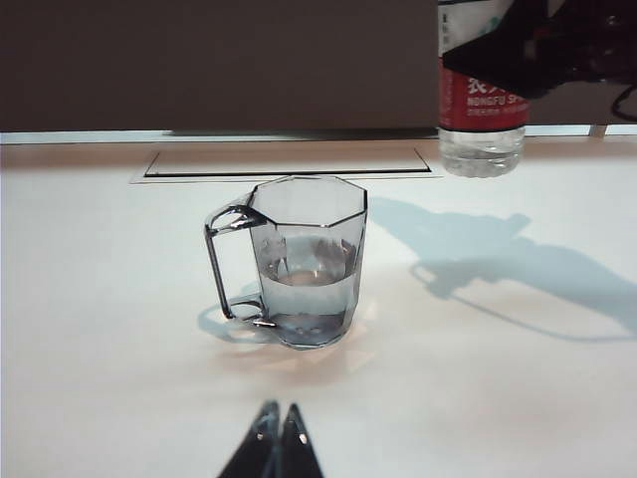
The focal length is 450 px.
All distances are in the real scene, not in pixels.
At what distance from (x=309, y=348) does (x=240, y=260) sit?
13.2 centimetres

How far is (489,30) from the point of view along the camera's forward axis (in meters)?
0.298

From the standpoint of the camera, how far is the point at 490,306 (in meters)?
0.366

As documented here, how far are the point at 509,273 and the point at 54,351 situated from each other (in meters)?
0.368

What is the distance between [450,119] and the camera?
1.124 feet

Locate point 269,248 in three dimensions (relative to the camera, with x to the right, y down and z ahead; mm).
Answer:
(-36, 5, 279)

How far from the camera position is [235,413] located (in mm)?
275

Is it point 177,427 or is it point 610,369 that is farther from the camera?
point 610,369

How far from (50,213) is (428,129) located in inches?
21.16

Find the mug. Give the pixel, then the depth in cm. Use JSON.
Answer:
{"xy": [310, 260], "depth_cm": 27.8}

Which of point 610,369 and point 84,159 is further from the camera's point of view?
point 84,159

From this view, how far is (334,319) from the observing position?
1.027ft

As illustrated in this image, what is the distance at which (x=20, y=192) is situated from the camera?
0.537 meters

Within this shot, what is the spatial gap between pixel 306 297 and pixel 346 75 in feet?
1.479

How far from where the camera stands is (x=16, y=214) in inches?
19.29

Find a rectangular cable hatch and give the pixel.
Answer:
(283, 165)

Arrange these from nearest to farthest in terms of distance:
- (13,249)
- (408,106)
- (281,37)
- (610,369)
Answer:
1. (610,369)
2. (13,249)
3. (281,37)
4. (408,106)

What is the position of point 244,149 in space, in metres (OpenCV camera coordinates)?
(-0.123, -0.134, 0.670)

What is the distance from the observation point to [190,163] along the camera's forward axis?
621 mm
